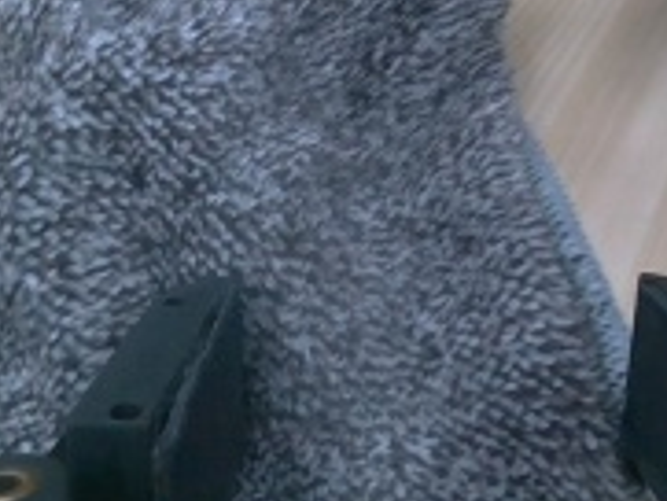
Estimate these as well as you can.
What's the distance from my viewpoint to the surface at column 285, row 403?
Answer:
The camera is 9.9 cm from the surface at column 285, row 403.
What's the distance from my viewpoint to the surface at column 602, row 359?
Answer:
The camera is 10.2 cm from the surface at column 602, row 359.
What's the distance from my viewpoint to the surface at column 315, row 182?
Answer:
The camera is 12.9 cm from the surface at column 315, row 182.
